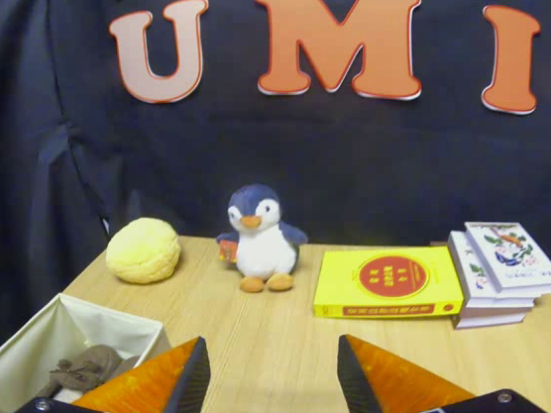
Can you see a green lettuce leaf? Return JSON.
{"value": false}

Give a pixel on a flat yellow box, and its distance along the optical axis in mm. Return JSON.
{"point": [388, 282], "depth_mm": 552}

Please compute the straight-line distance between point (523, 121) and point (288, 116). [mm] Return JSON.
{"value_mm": 576}

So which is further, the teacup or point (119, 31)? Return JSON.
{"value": null}

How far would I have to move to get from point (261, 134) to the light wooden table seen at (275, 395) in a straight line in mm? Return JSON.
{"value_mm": 638}

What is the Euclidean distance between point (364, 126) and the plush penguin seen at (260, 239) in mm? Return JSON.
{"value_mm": 371}

